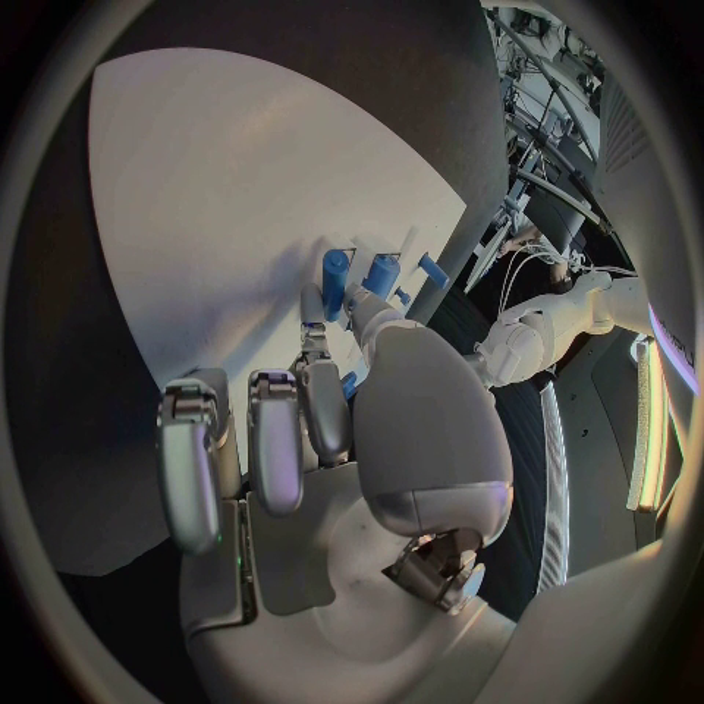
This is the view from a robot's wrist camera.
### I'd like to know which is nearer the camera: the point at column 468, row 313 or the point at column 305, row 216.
The point at column 305, row 216

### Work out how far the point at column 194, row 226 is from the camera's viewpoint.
Approximately 60 millimetres

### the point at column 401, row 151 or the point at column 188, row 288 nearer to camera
The point at column 188, row 288

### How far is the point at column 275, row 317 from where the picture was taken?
Approximately 131 millimetres

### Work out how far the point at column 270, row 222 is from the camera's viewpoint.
Approximately 85 millimetres

